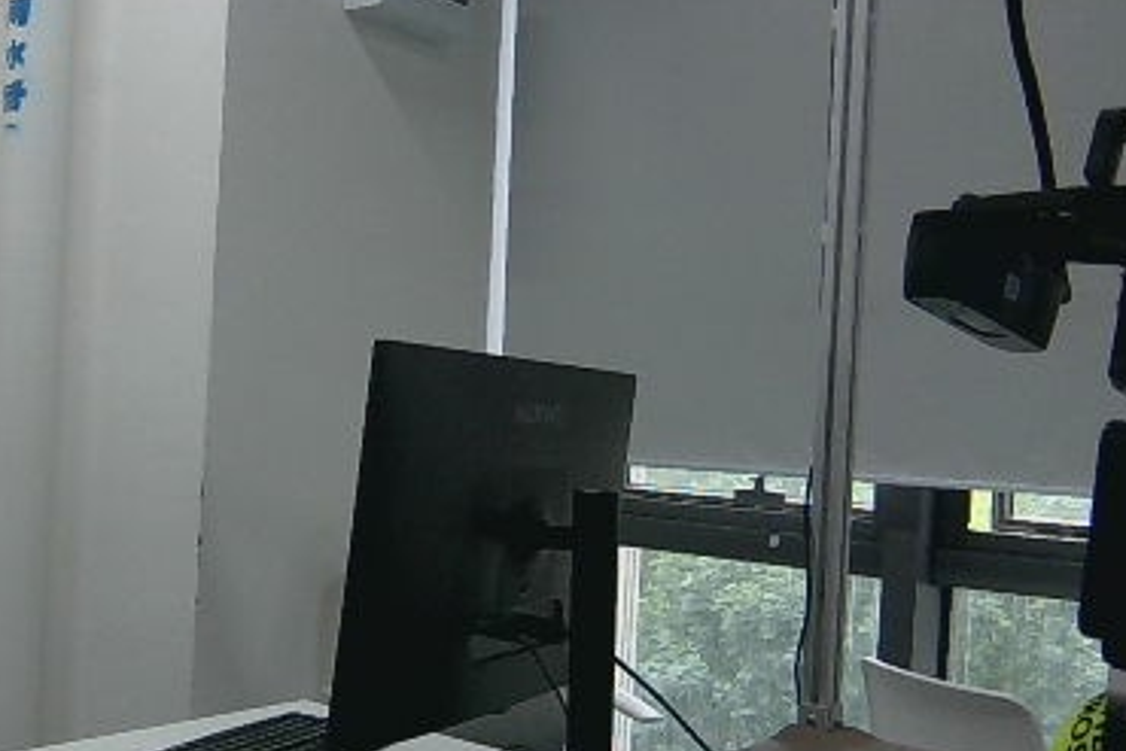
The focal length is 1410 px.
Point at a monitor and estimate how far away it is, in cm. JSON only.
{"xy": [476, 612], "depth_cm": 119.8}
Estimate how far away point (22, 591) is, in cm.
259.2
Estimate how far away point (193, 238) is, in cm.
245.0
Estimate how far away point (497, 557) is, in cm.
121.9
